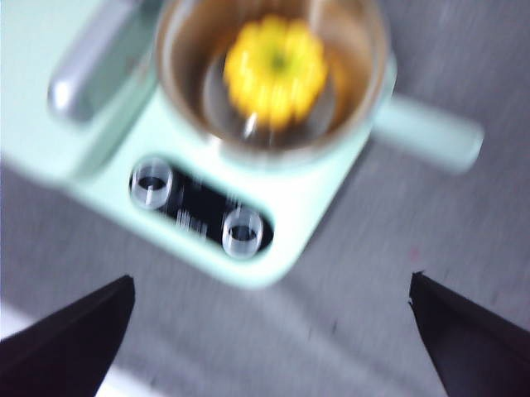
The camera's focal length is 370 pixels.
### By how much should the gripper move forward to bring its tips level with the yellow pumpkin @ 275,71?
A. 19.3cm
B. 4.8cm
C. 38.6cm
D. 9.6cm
A. 19.3cm

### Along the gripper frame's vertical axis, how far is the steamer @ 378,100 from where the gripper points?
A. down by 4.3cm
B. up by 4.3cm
B. up by 4.3cm

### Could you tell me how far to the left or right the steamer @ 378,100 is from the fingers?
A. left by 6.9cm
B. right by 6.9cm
B. right by 6.9cm

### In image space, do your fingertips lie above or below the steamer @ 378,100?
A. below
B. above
A. below

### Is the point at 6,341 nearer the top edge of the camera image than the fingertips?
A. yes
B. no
B. no

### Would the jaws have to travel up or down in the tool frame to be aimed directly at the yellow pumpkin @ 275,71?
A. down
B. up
B. up

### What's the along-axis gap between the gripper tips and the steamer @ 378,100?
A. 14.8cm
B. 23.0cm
A. 14.8cm

